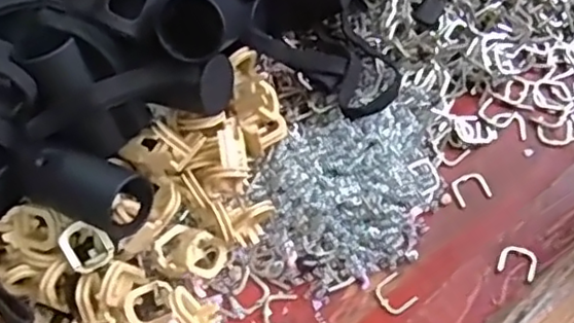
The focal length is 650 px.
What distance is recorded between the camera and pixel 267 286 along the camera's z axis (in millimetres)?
338

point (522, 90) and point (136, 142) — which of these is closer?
point (136, 142)

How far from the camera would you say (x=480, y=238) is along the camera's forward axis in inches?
13.58

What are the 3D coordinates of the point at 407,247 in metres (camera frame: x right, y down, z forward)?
(0.064, 0.045, 0.341)

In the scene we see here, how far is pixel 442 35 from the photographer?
1.244 feet

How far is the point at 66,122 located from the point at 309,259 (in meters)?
0.137

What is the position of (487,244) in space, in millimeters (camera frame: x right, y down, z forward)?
(107, 44, 344)

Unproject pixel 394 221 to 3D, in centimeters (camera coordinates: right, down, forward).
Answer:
(5.6, 3.2, 33.9)

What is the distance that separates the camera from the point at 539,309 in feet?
1.035

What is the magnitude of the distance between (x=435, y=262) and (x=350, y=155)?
0.073 meters

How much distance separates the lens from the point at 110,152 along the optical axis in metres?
0.333

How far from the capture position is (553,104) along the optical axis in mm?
371

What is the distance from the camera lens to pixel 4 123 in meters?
0.285

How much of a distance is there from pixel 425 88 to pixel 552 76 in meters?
0.079

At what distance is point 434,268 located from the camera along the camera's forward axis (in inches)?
13.34

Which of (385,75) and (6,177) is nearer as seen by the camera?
(6,177)

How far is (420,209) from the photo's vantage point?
1.132ft

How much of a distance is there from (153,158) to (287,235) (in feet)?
0.259

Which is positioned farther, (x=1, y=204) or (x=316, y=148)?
(x=316, y=148)

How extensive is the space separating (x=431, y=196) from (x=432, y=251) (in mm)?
30

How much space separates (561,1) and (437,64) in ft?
0.289
